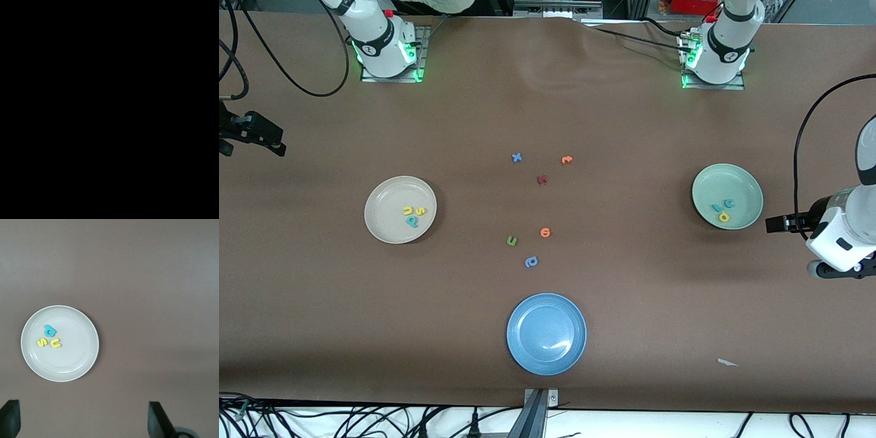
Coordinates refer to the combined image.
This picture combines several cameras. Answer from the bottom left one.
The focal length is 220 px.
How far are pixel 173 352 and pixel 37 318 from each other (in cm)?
36.3

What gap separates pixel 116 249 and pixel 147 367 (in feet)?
1.034

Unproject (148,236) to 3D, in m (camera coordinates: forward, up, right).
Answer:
(0.539, 0.227, 0.096)

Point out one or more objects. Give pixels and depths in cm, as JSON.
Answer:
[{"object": "beige plate", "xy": [77, 354], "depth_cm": 57.0}]

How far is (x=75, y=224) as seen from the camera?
530 mm

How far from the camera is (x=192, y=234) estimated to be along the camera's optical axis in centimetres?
54.1

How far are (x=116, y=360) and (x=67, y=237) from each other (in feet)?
1.103

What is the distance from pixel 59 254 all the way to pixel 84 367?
11.56 inches

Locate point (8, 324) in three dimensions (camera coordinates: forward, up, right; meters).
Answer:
(0.561, 0.010, -0.265)

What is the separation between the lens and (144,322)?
568 mm

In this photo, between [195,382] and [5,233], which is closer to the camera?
[5,233]

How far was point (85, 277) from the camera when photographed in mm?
549

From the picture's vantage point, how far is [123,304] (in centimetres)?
56.0

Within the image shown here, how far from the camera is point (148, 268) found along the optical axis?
1.802 ft

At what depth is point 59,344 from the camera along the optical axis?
0.561 meters

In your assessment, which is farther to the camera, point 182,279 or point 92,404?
point 92,404

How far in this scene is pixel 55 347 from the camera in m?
0.561
